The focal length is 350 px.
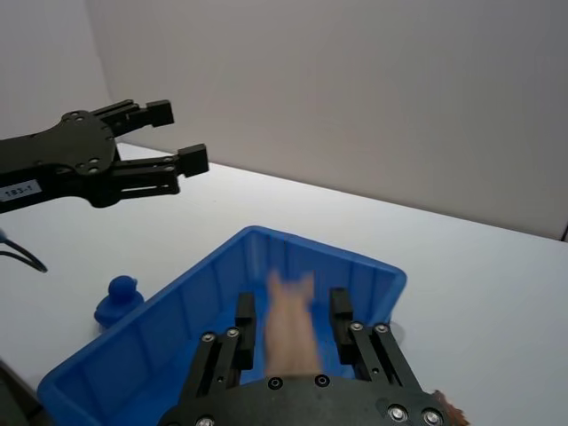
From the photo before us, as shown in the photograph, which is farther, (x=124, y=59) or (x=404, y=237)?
(x=124, y=59)

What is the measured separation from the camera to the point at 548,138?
0.431m

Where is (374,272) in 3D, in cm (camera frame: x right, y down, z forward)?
(8.4, 5.5, 32.2)

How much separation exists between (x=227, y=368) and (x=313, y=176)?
0.550 meters

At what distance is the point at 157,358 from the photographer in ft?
0.983

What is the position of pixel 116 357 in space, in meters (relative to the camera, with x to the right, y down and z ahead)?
(-0.126, 0.110, 0.264)

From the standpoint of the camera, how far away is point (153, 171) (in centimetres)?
21.4

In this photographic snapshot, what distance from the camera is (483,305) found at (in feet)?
1.207

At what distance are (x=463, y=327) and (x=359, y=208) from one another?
261 mm

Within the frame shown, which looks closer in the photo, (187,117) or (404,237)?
(404,237)

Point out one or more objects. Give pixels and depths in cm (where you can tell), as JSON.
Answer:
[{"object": "pale doll", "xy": [288, 337]}, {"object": "table", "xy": [479, 284], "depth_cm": 39.7}, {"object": "box", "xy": [191, 306], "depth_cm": 32.5}]

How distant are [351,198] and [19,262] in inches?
19.55

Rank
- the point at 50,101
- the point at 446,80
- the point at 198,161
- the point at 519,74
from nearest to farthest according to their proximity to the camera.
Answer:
1. the point at 198,161
2. the point at 519,74
3. the point at 446,80
4. the point at 50,101

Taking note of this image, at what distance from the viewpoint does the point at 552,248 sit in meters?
0.451

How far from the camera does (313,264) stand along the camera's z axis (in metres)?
0.358

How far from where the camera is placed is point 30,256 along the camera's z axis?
46.8 centimetres

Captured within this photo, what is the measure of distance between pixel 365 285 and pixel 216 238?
0.799 ft

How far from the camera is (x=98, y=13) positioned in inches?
30.22
